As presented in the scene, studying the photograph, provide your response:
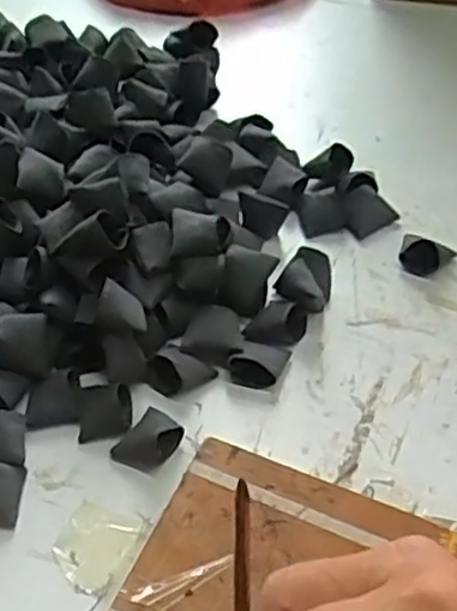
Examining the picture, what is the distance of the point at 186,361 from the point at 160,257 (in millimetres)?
81

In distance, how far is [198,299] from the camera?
0.565 m

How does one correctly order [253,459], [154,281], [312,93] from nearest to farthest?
[253,459] < [154,281] < [312,93]

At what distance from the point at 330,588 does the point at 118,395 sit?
30.9 cm

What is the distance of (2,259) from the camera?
0.567 m

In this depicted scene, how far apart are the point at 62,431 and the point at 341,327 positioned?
0.224 metres

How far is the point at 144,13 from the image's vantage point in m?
0.907

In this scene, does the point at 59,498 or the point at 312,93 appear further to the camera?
the point at 312,93

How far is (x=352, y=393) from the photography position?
54.1 centimetres

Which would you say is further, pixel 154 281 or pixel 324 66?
pixel 324 66

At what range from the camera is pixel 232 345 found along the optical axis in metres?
0.546

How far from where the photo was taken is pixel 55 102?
0.701 m

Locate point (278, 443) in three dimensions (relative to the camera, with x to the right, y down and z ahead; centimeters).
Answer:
(3.4, 9.4, 50.7)

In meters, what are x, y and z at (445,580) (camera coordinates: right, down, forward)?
(0.060, 0.077, 0.209)

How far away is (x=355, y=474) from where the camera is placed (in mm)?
493

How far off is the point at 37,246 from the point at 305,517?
10.67 inches

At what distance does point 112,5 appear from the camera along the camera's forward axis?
0.937 metres

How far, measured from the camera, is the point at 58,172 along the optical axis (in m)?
0.612

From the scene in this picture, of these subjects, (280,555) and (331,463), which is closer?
(280,555)

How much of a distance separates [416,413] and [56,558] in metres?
0.261

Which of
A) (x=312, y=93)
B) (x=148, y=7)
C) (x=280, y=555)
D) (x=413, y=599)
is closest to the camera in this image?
(x=413, y=599)

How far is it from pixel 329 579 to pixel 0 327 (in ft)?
1.153

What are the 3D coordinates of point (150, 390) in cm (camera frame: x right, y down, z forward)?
(-5.5, 6.2, 53.2)
